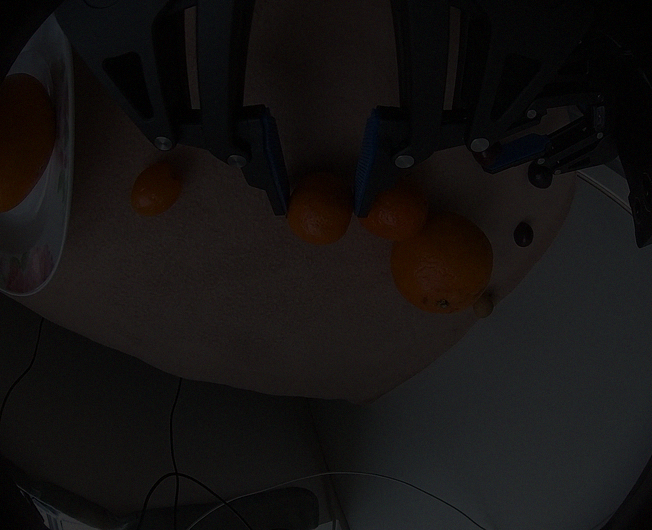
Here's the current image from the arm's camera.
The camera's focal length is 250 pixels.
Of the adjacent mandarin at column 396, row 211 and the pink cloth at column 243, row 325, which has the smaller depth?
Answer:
adjacent mandarin
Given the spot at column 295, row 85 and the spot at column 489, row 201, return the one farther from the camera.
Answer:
spot at column 489, row 201
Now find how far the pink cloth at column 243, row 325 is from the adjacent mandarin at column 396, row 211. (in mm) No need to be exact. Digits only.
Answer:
136
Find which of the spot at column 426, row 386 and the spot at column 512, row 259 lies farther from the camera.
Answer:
spot at column 426, row 386
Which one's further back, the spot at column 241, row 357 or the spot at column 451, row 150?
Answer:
spot at column 241, row 357
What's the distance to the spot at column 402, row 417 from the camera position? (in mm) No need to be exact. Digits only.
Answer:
311
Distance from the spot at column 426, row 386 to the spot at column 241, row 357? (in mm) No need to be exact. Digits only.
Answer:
254
